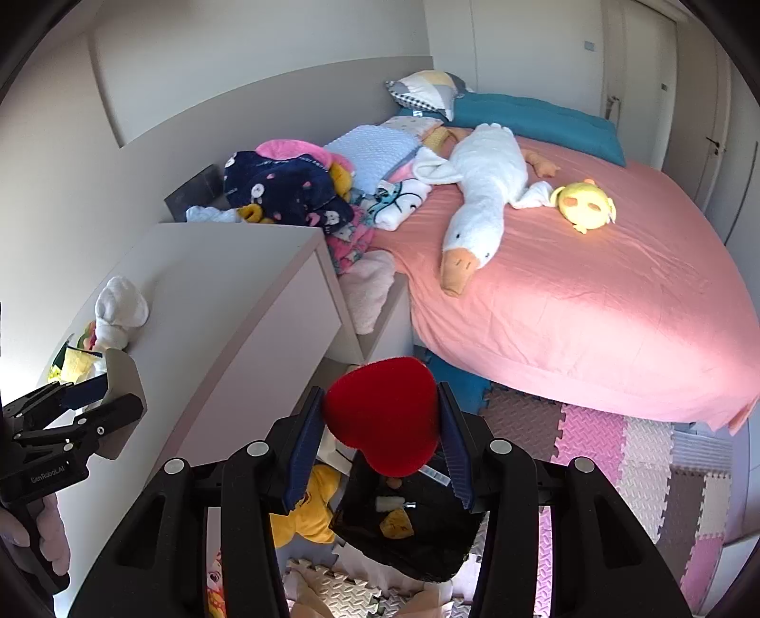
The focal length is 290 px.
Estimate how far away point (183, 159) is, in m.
0.51
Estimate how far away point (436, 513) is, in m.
0.68
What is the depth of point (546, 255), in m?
0.66
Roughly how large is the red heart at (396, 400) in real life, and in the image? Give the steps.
True size ≈ 4.3 cm
Endpoints: (357, 449), (425, 366)
Apparent size = √((425 - 357)² + (449 - 366)²) = 107 px
